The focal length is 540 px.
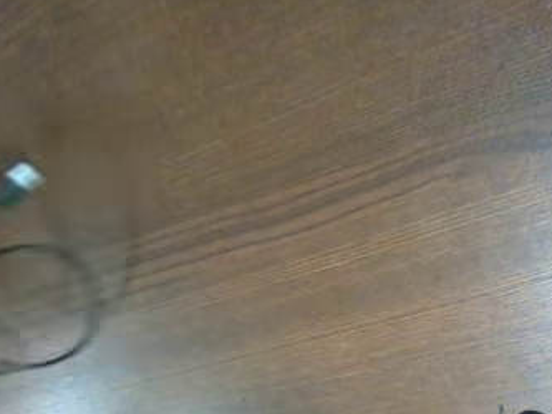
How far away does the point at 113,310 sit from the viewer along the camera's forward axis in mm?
372

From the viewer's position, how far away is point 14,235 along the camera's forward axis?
370mm

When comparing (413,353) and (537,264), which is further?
(413,353)

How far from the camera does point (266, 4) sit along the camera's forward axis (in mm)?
294

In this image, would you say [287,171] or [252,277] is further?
[252,277]

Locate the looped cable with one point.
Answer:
(10, 308)

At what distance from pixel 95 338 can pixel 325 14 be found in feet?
0.884

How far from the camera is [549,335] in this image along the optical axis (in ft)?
1.043

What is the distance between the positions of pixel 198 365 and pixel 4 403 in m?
0.181

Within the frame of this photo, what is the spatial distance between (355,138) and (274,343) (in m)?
0.146

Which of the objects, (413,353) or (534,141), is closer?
(534,141)

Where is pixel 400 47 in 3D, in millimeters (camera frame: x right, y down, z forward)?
(64, -83, 288)

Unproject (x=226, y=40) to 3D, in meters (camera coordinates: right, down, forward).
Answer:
(-0.028, -0.092, 0.304)

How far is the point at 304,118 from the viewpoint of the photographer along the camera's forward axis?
308mm

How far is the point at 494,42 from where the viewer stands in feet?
0.915

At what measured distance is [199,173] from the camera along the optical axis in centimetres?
33.0

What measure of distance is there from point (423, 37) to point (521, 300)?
6.29 inches

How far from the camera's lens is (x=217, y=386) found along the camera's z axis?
0.375 m

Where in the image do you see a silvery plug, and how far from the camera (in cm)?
(20,182), 35.6 cm
